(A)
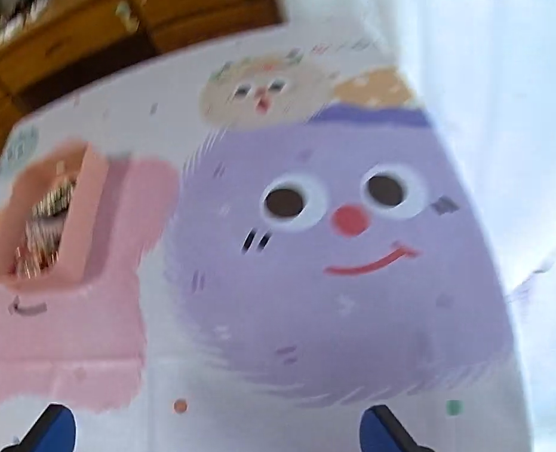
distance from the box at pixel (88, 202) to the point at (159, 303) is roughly 16.0 cm
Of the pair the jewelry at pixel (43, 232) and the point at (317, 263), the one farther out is the jewelry at pixel (43, 232).
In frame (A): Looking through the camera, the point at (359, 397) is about 26.0 cm away.
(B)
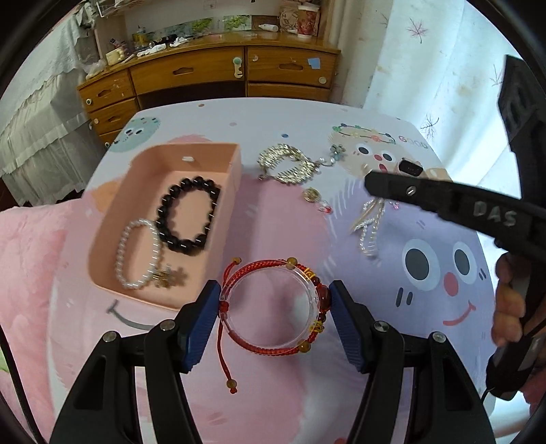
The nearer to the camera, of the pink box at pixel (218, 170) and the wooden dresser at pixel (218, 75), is the pink box.
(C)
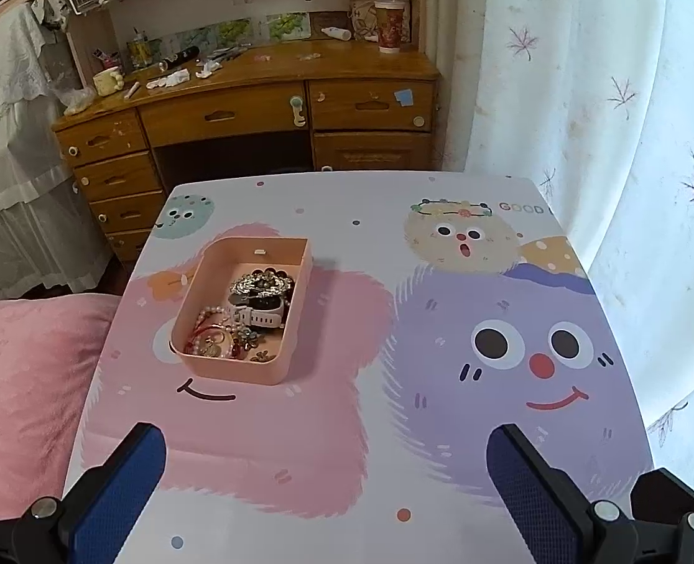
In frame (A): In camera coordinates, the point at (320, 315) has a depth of 29.9 cm.
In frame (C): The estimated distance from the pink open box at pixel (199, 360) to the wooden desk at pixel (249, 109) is 80.7 cm.
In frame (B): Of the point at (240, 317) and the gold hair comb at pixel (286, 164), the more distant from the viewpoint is the gold hair comb at pixel (286, 164).
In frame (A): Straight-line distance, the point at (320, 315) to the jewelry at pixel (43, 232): 33.8 cm.
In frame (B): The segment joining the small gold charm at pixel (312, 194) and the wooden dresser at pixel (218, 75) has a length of 71.4 cm.
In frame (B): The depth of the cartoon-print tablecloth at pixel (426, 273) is 19.8 cm.
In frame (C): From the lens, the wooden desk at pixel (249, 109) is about 94.4 cm away.
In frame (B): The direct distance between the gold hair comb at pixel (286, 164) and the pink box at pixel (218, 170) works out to 8.8 cm.
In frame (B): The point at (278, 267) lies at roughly 13.1 cm from the camera.
